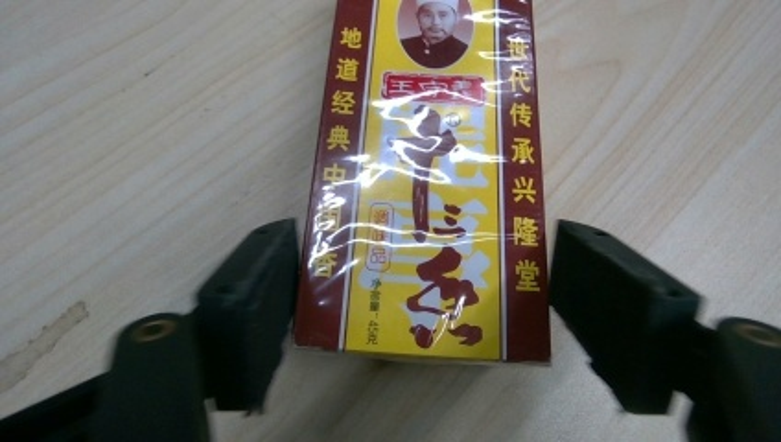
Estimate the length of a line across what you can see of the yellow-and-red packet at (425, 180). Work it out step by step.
Actual span ≈ 5.8 cm
Edge pixels: (314, 180), (540, 180)
Apparent span = 540 − 314 = 226 px
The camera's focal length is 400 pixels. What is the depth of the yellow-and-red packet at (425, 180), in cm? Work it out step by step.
Depth = focal length × actual span / apparent span = 400 × 5.8 / 226 = 10.3 cm
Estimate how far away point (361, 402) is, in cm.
10.9
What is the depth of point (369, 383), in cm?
11.1
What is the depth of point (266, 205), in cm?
12.6
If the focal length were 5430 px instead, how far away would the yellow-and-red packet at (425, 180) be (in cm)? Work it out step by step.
Depth = focal length × actual span / apparent span = 5430 × 5.8 / 226 = 139.4 cm
